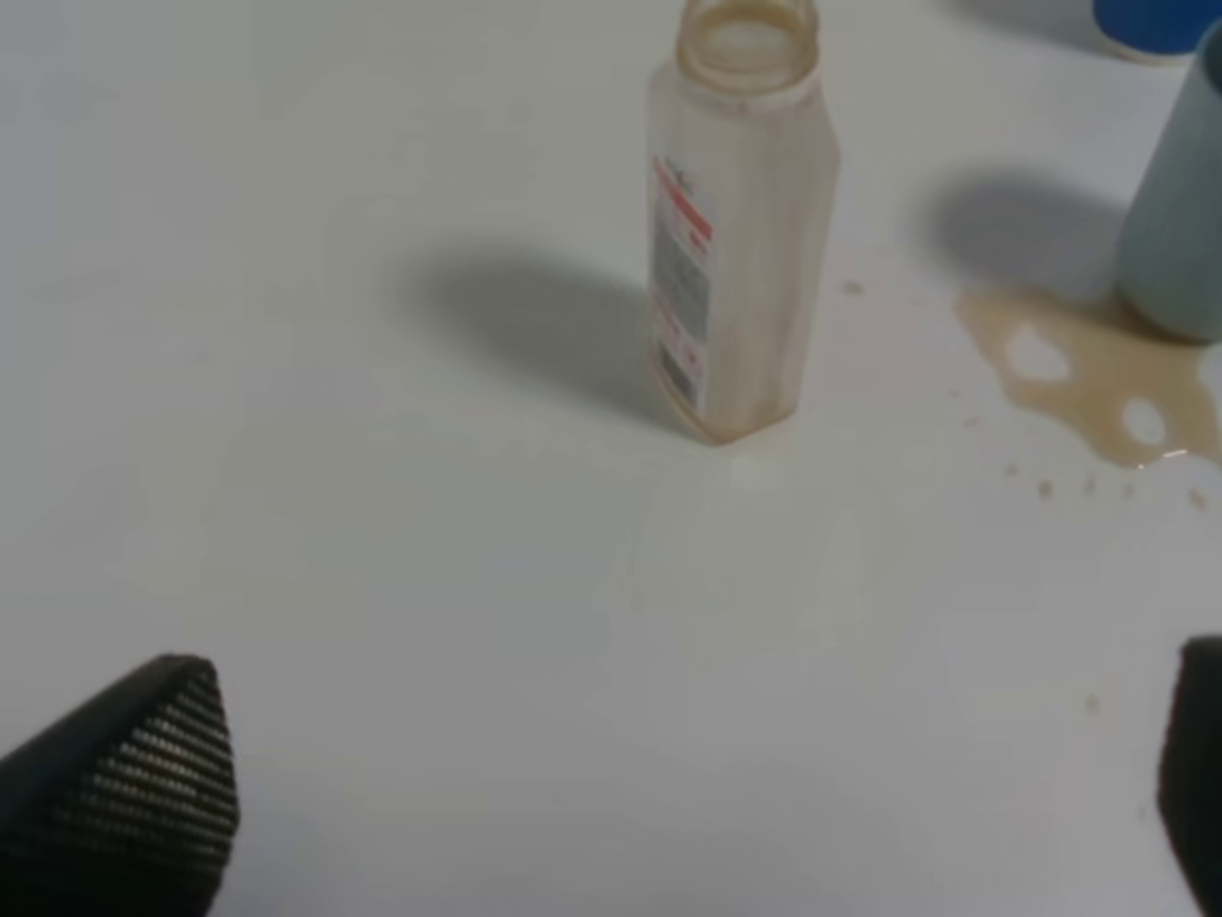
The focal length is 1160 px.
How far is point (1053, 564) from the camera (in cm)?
35.7
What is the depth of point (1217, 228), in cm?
37.2
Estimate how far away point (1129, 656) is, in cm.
33.7
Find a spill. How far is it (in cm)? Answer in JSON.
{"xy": [1096, 375], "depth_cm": 40.4}
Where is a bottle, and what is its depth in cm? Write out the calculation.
Location: (739, 213)
Opposite edges: (650, 221), (829, 221)
Apparent size = 829 - 650 = 179 px
Physical size ≈ 5.0 cm
Depth = focal length · physical size / apparent size = 1160 · 5.0 / 179 = 32.4 cm
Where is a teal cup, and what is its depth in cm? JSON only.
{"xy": [1177, 213], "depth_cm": 38.1}
